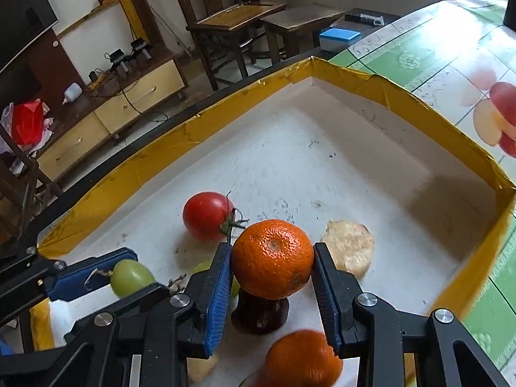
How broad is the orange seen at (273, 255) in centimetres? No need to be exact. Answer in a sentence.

For the orange seen at (273, 255), the width is 3 cm.

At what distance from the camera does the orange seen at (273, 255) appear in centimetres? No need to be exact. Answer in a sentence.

Looking through the camera, the orange seen at (273, 255) is about 10 cm away.

